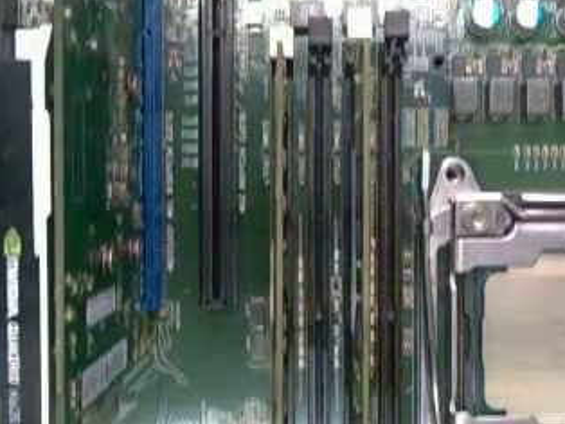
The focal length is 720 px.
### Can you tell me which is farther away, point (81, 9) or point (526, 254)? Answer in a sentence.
It would be point (526, 254).

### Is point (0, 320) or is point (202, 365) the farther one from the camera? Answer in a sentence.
Point (202, 365) is the more distant one.

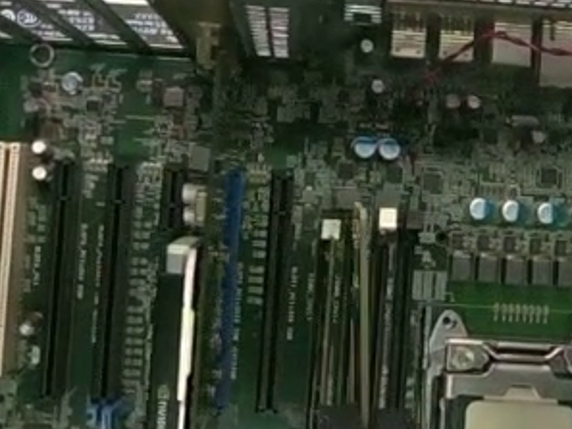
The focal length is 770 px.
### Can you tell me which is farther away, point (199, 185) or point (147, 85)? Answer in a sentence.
It would be point (147, 85).

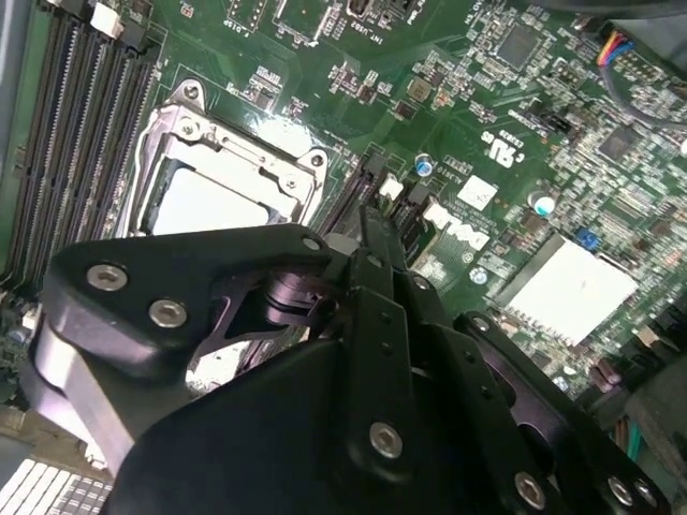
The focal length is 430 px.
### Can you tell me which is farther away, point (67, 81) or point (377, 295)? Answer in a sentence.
It would be point (67, 81).

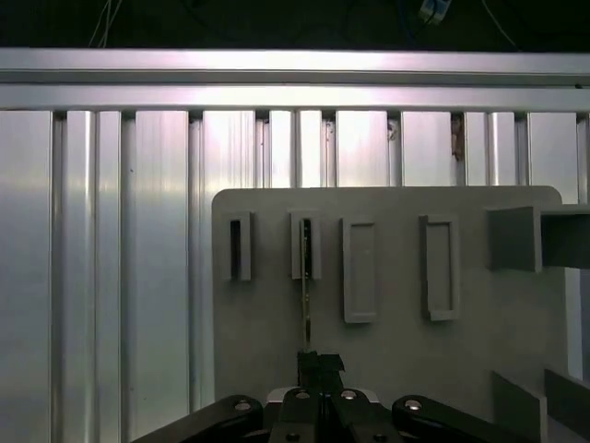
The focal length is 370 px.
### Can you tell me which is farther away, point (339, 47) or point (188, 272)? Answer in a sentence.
It would be point (339, 47).

